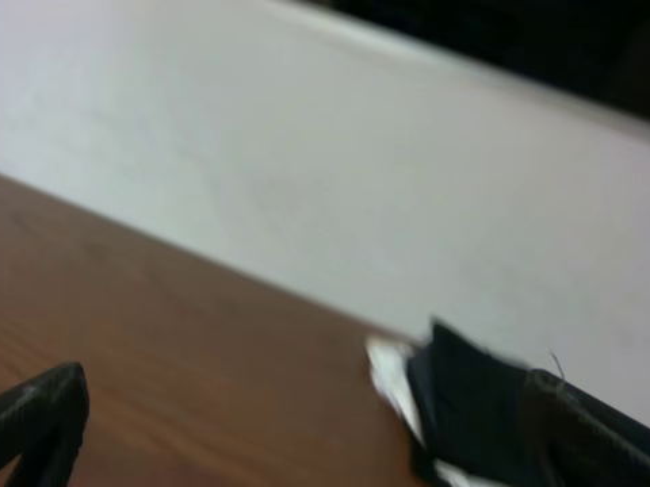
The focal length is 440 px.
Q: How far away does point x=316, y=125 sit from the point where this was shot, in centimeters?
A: 57.3
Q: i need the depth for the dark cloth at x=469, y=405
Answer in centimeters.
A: 42.0
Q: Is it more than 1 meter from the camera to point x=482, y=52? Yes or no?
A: no
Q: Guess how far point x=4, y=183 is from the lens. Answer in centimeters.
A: 63.8
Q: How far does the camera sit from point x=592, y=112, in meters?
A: 0.530
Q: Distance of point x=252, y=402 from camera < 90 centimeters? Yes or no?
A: yes
